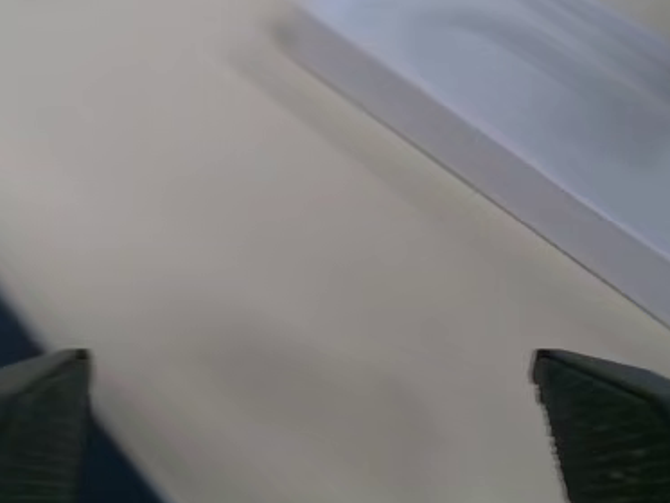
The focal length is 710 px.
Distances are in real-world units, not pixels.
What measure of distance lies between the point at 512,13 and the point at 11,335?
0.680ft

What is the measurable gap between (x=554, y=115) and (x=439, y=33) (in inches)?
1.91

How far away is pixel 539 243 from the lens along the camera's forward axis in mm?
204

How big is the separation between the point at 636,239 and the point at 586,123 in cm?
5.4

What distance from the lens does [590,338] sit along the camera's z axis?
0.19 metres

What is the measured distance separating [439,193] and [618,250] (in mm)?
50

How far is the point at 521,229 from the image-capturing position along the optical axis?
0.675 feet

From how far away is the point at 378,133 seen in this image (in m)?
0.22

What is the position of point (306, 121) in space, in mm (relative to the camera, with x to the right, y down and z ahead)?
(-9, -39, 219)

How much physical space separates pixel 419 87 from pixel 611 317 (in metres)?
0.09

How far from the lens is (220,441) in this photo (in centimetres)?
14.3

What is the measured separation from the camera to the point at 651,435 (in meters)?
0.08

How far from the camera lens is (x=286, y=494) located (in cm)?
13.8

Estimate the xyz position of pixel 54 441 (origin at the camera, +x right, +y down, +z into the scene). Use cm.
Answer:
(-3.3, 2.3, 8.0)

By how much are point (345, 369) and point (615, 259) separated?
0.09 metres

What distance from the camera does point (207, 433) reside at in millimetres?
144

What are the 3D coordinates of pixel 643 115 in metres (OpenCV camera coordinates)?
(0.097, -0.043, 0.242)

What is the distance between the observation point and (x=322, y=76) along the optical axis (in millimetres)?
236
